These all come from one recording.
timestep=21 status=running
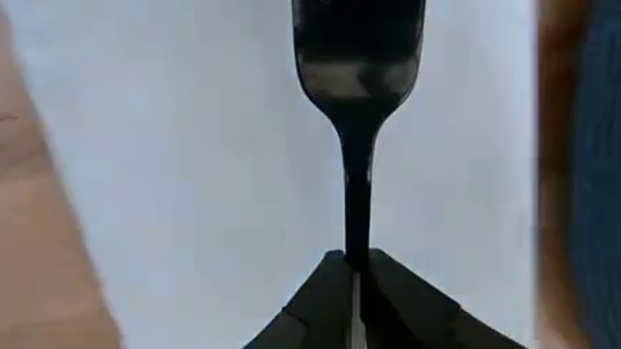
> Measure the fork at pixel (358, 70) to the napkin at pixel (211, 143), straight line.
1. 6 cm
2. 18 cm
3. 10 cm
1. 6 cm
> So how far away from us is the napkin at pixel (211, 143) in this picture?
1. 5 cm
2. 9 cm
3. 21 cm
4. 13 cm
4. 13 cm
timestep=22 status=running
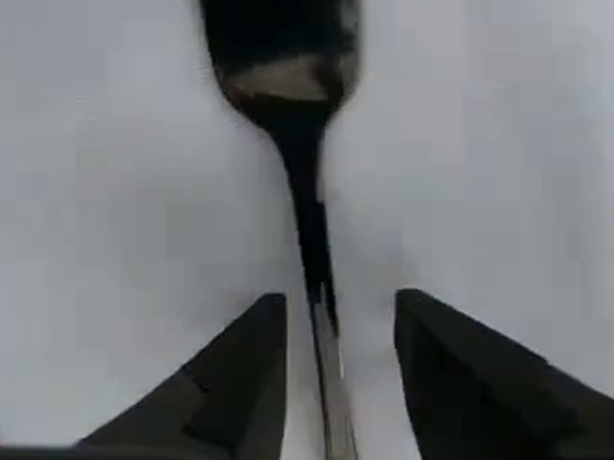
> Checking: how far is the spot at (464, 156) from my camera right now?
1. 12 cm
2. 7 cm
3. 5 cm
1. 12 cm
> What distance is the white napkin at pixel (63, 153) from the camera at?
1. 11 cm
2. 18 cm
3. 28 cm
1. 11 cm
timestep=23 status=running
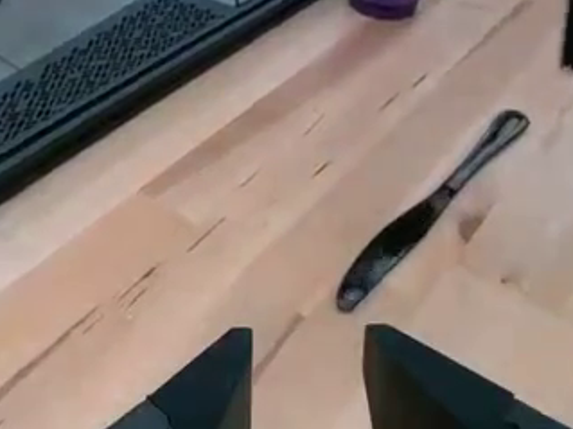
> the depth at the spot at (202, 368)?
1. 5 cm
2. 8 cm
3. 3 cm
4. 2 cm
2. 8 cm
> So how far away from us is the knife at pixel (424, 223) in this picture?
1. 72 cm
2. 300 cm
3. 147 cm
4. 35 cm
4. 35 cm
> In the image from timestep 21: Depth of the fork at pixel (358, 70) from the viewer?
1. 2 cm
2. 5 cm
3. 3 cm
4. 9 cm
4. 9 cm
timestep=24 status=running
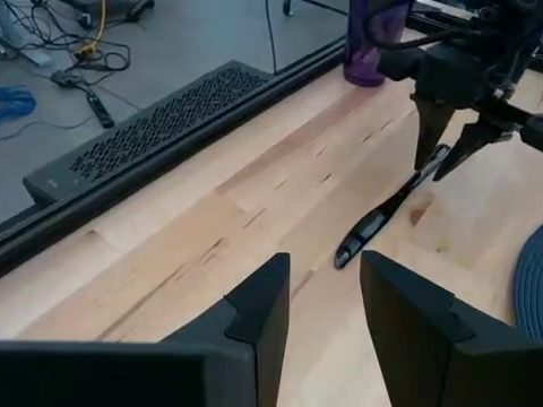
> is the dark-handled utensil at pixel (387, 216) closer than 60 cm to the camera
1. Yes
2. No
1. Yes
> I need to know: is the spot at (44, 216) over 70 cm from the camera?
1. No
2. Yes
1. No
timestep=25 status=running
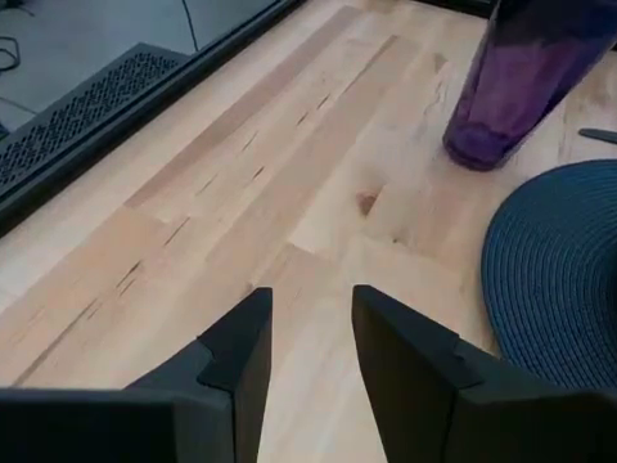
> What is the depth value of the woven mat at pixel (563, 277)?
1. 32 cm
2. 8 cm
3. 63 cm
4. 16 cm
1. 32 cm
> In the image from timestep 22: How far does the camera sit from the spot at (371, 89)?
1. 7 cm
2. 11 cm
2. 11 cm
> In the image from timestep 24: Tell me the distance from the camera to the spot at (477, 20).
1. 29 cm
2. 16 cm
1. 29 cm
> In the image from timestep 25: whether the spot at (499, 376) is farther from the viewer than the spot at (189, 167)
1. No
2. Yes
1. No
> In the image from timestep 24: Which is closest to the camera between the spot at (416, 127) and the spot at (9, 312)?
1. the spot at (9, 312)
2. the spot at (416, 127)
1. the spot at (9, 312)
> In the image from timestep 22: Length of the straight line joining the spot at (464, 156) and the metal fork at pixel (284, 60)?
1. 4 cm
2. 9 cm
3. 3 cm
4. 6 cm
1. 4 cm
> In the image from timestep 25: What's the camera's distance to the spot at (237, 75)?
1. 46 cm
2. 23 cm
1. 46 cm
